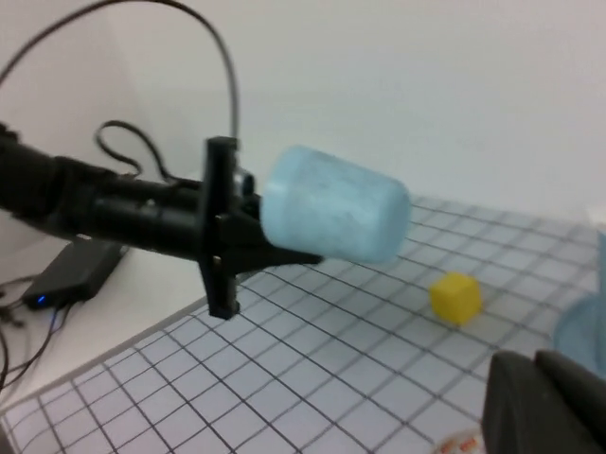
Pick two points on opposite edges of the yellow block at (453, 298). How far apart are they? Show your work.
Real size ≈ 5.0 cm
Edge pixels: (435, 313), (476, 281)
Apparent size = √((476 − 435)² + (313 − 281)²) = 52 px
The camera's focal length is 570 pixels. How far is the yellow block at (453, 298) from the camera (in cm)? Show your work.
Depth = focal length × real size / apparent size = 570 × 5.0 / 52 = 54.8 cm
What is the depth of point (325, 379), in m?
0.52
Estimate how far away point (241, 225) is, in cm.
40.6
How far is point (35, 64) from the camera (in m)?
1.09
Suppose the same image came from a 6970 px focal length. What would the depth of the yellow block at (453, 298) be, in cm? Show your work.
Depth = focal length × real size / apparent size = 6970 × 5.0 / 52 = 670.2 cm
